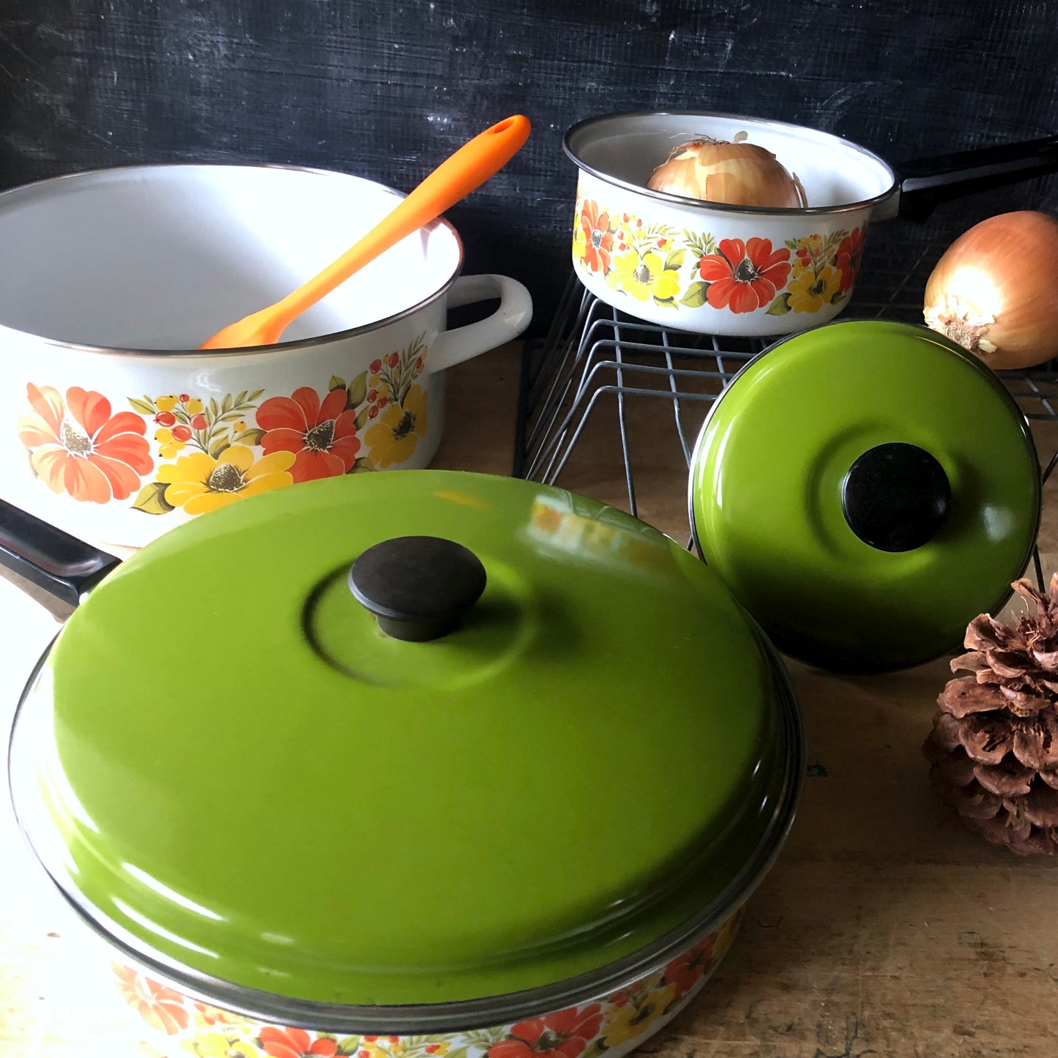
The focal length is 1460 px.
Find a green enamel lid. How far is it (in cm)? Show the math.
Position in the image: (404, 751)
Opposite edges: (13, 767), (796, 730)
Span in pixels = sqrt((796 - 13)^2 + (767 - 730)^2) = 784 px
Physical span ≈ 25.3 cm
Distance from the camera = focal length * physical span / span in pixels = 1460 * 25.3 / 784 = 47.1 cm
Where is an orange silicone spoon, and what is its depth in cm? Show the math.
Position in the image: (386, 232)
Opposite edges: (199, 346), (526, 124)
Span in pixels = sqrt((526 - 199)^2 + (346 - 124)^2) = 395 px
Physical span ≈ 19.9 cm
Distance from the camera = focal length * physical span / span in pixels = 1460 * 19.9 / 395 = 73.6 cm
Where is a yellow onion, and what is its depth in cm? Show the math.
Position in the image: (727, 175)
Opposite edges: (659, 166), (803, 190)
Span in pixels = sqrt((803 - 659)^2 + (190 - 166)^2) = 146 px
Physical span ≈ 6.7 cm
Distance from the camera = focal length * physical span / span in pixels = 1460 * 6.7 / 146 = 67.0 cm
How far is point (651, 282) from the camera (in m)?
0.666
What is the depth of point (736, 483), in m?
0.583
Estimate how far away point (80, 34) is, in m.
0.778
